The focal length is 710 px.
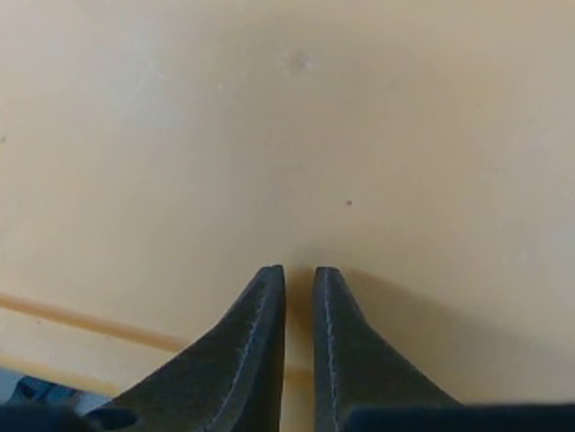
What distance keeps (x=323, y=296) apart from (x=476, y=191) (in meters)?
0.041

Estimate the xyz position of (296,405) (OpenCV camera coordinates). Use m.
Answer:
(0.002, 0.041, 0.155)

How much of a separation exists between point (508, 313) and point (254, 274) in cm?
5.4

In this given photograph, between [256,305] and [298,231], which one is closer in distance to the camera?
[256,305]

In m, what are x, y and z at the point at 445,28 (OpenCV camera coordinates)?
(0.033, -0.039, 0.144)

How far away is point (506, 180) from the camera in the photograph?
0.143 meters

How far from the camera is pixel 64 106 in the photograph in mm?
163

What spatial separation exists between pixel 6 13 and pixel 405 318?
113 mm

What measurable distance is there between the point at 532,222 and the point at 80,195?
99 mm

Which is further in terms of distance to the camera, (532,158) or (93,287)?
(93,287)

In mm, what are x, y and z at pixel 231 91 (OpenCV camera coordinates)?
(-12, -27, 154)

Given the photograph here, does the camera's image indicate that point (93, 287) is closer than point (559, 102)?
No

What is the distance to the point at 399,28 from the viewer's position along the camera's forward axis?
146 millimetres

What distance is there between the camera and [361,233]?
0.492ft

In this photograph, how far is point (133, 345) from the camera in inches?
6.33

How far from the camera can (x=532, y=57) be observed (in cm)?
14.1

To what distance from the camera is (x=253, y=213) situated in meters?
0.155

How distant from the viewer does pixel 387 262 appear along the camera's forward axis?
14.9 cm

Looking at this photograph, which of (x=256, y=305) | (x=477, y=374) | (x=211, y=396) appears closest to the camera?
(x=211, y=396)

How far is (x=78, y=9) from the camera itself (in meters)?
0.161

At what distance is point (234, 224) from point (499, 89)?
63mm

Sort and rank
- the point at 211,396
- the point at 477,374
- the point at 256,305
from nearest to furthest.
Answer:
the point at 211,396 < the point at 256,305 < the point at 477,374
